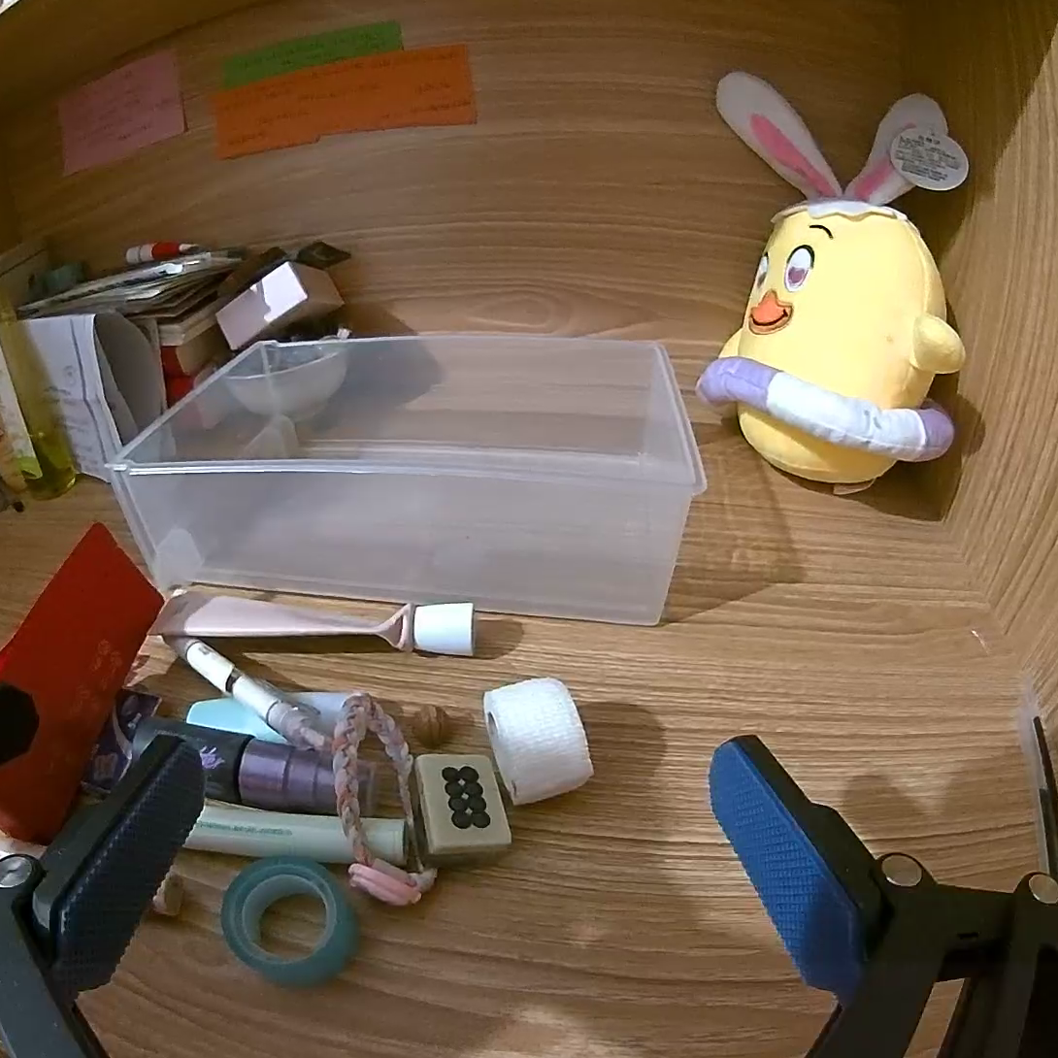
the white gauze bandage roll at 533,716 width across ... 2.8 cm
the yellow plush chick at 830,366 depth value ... 25.2 cm
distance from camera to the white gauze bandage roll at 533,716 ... 17.7 cm
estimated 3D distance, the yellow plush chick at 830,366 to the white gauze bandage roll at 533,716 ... 23.9 cm
